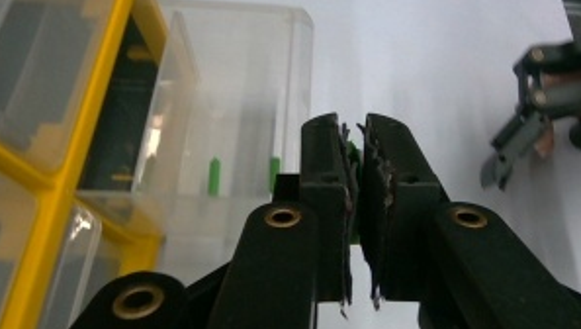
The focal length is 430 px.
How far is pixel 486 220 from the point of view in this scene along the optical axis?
0.236 ft

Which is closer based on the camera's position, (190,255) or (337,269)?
(337,269)

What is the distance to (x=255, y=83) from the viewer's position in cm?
31.5

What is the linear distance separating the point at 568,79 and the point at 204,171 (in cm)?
23.2

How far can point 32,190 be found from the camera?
0.172m

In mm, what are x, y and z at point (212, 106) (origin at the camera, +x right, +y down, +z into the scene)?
(-60, -45, 330)

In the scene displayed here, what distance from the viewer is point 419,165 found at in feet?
0.276

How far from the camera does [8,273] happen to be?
162 millimetres

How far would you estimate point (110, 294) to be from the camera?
0.204 feet

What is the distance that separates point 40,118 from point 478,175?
27.4 centimetres

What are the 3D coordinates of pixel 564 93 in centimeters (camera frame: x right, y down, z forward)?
(13.1, -3.4, 19.3)

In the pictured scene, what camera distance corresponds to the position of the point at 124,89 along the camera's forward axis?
310mm

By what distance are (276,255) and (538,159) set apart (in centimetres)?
31.0

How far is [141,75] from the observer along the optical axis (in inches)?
12.15

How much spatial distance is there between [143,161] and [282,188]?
0.435 ft

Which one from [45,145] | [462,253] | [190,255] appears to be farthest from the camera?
[190,255]

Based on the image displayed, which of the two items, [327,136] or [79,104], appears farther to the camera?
[79,104]

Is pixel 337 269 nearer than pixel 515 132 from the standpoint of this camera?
Yes

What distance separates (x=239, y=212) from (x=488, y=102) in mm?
229

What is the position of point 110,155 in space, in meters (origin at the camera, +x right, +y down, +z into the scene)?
(-0.122, -0.006, 0.295)

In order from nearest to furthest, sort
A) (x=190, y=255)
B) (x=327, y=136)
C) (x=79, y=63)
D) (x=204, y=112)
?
(x=327, y=136), (x=79, y=63), (x=190, y=255), (x=204, y=112)

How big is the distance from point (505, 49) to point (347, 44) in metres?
0.137

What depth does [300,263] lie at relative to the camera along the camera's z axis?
6.4 centimetres
